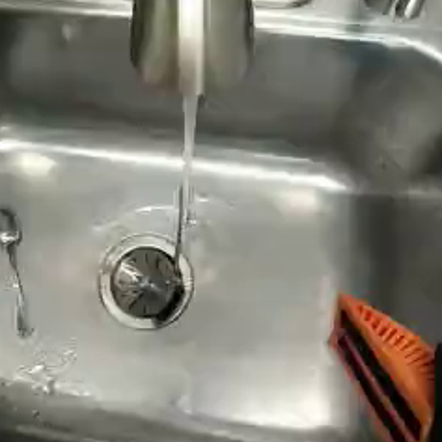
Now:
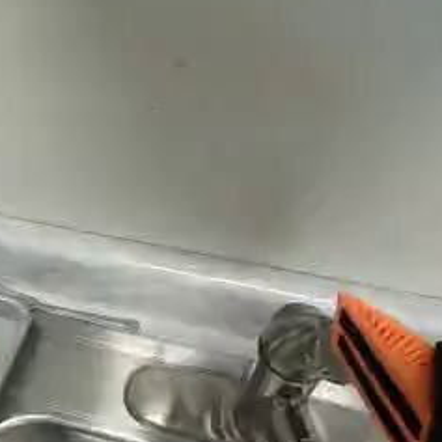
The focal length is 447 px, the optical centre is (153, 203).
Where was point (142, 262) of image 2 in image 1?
out of view
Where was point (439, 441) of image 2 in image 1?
on the gripper
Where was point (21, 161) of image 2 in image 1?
out of view
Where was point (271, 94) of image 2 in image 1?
out of view
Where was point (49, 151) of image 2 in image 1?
out of view
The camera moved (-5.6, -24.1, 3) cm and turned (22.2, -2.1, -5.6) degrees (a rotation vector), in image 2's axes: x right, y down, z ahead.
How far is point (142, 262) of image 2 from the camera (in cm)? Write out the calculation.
Match in image 1: out of view, so can't triangulate
Depth by eye ~ 43.0 cm
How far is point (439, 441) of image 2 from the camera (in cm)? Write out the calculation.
Match in image 1: it moves with the camera, so can't triangulate
Depth by eye ~ 11.4 cm
